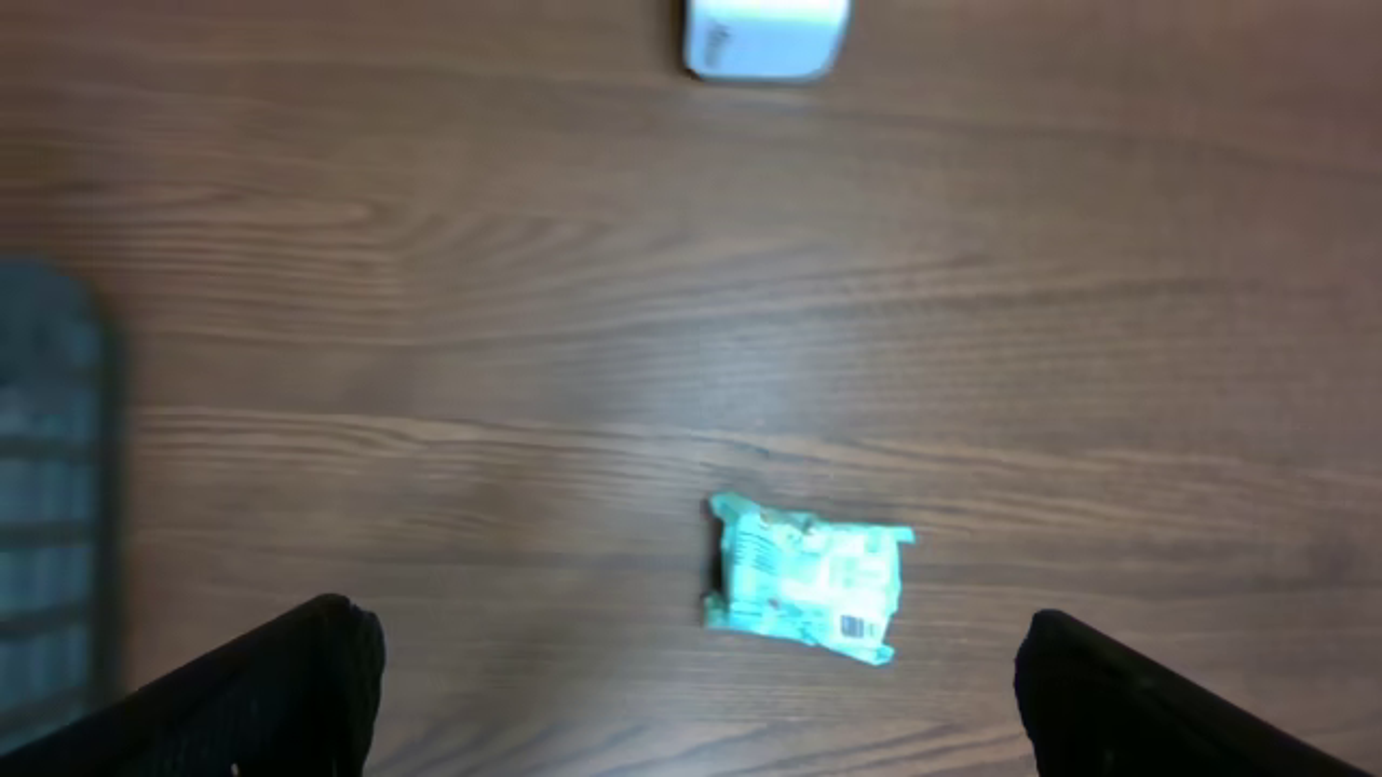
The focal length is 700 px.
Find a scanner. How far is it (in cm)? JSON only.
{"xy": [767, 37], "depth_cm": 40.3}
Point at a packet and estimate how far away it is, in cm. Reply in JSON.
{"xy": [804, 581], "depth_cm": 37.9}
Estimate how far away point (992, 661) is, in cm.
41.6
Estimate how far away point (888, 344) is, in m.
0.43
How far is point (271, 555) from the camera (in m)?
0.38
